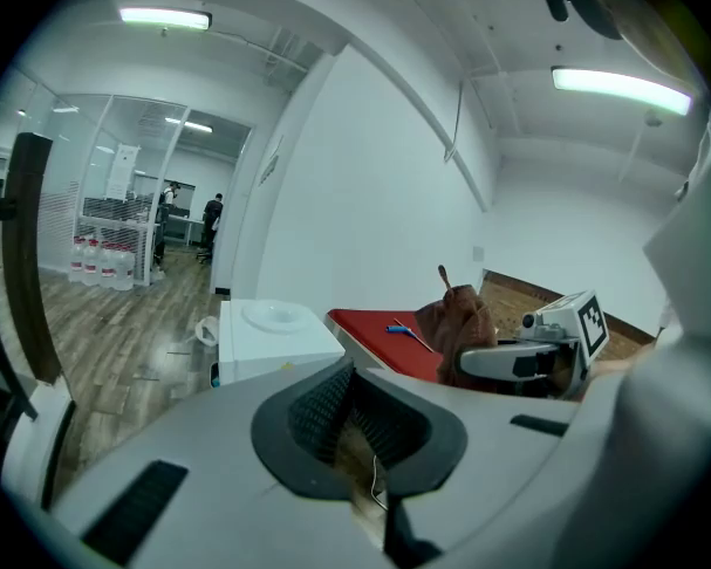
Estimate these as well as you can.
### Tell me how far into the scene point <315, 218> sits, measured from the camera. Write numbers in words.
Seventy-two centimetres

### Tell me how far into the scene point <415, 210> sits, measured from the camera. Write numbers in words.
One hundred nine centimetres

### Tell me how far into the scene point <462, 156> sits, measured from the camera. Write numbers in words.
One hundred seventeen centimetres

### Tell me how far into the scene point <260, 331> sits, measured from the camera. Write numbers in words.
Thirty-seven centimetres

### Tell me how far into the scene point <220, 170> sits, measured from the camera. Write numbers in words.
Three hundred forty-eight centimetres

